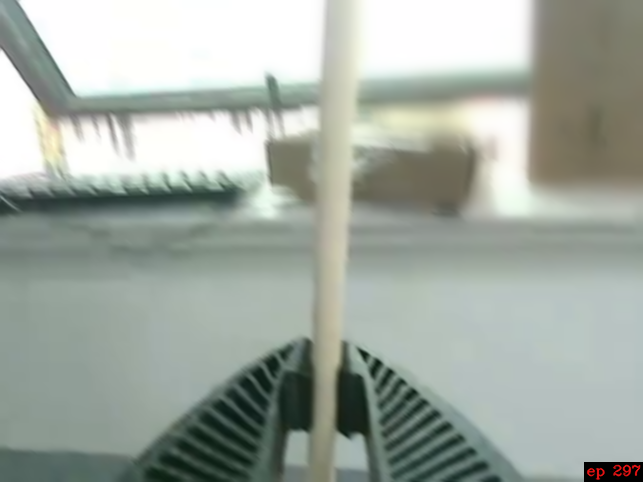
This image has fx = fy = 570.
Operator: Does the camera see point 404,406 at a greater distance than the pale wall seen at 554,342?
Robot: No
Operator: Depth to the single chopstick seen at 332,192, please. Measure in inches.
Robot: 4.4 in
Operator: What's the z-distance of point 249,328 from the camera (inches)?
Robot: 23.1 in
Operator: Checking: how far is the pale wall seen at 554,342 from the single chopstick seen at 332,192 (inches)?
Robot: 18.3 in
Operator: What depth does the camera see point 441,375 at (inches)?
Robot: 21.6 in
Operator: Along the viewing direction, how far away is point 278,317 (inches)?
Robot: 22.7 in
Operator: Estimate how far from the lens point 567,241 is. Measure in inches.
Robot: 18.9 in
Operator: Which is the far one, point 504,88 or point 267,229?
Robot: Point 504,88
